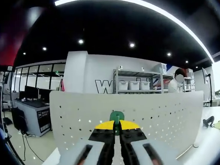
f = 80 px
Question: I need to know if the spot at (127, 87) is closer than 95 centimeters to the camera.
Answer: nope

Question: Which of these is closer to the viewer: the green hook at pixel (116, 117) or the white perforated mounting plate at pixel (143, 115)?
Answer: the green hook

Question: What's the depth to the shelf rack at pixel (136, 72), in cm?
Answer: 237.2 centimeters

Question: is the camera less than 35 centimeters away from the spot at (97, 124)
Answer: yep

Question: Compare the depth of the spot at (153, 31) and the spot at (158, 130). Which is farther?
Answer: the spot at (153, 31)

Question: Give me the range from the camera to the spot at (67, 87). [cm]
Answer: 223.5 centimeters

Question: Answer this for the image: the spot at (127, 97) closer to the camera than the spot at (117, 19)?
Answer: yep

